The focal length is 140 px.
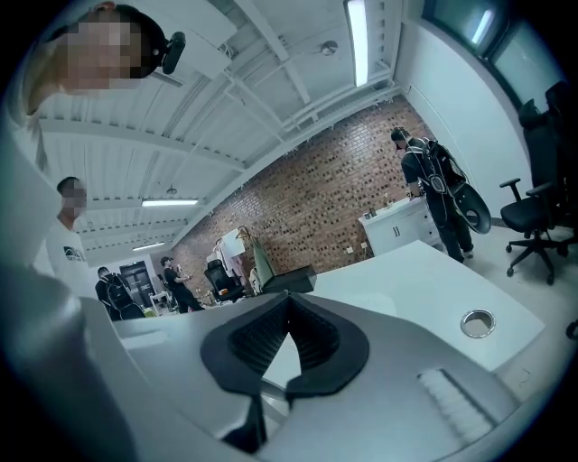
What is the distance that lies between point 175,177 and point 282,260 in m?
2.517

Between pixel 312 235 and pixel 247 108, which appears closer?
pixel 247 108

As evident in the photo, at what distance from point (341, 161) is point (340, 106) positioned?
1020 millimetres

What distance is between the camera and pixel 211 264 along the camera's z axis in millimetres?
2443

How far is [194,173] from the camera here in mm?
2259

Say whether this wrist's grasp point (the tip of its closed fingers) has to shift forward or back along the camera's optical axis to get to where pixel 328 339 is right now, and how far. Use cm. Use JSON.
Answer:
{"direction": "back", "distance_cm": 3.3}

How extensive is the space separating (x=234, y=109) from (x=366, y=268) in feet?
7.375

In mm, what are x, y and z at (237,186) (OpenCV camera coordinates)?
(-1128, -896, 2800)

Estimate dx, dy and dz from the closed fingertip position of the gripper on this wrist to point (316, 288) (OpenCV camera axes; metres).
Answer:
(0.118, 0.199, 0.425)

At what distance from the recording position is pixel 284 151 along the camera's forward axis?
227.1cm

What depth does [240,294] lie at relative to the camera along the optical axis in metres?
2.625

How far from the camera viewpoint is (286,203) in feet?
7.912

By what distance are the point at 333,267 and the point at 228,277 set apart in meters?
2.021

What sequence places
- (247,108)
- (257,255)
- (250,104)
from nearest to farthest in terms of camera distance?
1. (247,108)
2. (250,104)
3. (257,255)

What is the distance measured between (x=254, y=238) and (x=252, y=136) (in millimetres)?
1806

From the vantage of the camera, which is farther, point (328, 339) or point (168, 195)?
point (168, 195)

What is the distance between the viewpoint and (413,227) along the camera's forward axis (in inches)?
52.28

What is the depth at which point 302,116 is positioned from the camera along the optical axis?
174.1 centimetres

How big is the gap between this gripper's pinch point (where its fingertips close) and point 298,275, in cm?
50.8

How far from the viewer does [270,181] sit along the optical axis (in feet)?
8.184

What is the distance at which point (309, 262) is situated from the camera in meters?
2.371

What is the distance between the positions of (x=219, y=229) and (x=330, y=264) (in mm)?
2748

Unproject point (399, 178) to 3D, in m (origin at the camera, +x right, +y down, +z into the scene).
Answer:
(1.622, -0.728, 1.634)

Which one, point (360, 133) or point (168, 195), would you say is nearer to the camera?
point (360, 133)

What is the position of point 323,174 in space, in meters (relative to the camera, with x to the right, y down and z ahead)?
(0.548, -0.855, 2.090)

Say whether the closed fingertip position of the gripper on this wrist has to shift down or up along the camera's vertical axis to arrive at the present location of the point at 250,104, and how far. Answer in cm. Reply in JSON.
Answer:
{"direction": "up", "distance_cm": 169.8}

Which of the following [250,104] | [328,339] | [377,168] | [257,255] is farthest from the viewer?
[257,255]
